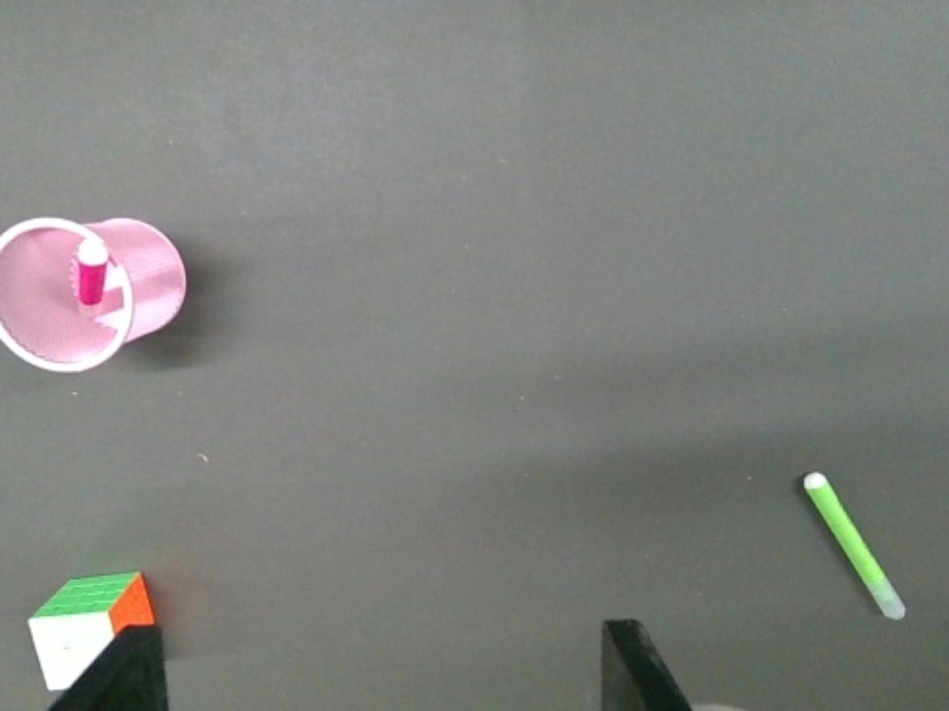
Query: Say how far the tool tip is from the small colour cube. Roughly is fine. Reply in plain English.
Result: Measured from the fingertips, the small colour cube is 0.45 m away.
Query: Straight-line distance, gripper fingertips to the pink marker at (93, 254)? Roughly is fine. Reply in plain English.
Result: The pink marker at (93, 254) lies roughly 0.33 m from the fingertips.
Query: In the image seen by the wrist camera, must the arm shift upward or downward to aim at the pink cup? Reply in plain English.
Result: In the gripper's camera frame, the direction toward the pink cup is up.
